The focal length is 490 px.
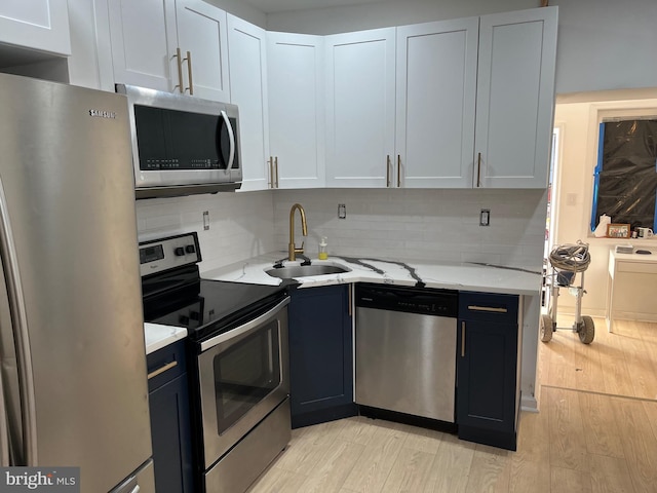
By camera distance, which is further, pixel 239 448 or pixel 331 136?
pixel 331 136

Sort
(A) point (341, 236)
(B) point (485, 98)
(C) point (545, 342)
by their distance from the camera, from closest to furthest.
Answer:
(B) point (485, 98) < (A) point (341, 236) < (C) point (545, 342)

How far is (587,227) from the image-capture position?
4.90 m

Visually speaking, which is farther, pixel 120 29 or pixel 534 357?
pixel 534 357

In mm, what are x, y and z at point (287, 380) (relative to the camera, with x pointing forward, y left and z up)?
(2596, 214, -708)

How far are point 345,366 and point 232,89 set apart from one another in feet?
5.47

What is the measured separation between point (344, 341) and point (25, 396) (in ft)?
6.21

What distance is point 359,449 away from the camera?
2668 millimetres

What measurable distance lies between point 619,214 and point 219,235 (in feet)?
13.0

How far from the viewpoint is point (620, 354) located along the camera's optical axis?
3.97 m

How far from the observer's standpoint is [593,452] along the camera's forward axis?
2605mm

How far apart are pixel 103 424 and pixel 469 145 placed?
2258 mm

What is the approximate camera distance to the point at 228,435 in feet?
6.93

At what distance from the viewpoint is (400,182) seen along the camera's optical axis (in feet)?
9.67

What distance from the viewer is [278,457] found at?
259cm

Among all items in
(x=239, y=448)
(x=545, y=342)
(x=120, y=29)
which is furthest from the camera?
(x=545, y=342)

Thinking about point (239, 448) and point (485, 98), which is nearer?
point (239, 448)

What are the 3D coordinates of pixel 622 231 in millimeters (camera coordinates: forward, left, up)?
(4793, -2868, 145)

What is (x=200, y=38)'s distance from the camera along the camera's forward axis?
7.60ft

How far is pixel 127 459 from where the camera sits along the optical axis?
4.97 ft

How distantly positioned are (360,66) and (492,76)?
0.76 m

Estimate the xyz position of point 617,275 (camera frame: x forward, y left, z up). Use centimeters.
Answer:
(466, -274, -28)

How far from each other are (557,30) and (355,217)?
1.62 meters
